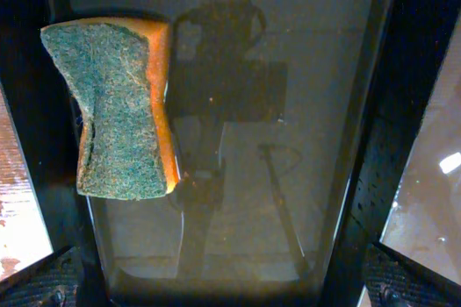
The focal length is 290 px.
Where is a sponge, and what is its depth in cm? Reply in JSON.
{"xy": [107, 51], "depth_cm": 11.6}
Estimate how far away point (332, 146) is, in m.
0.18
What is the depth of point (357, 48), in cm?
15.5
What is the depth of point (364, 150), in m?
0.17
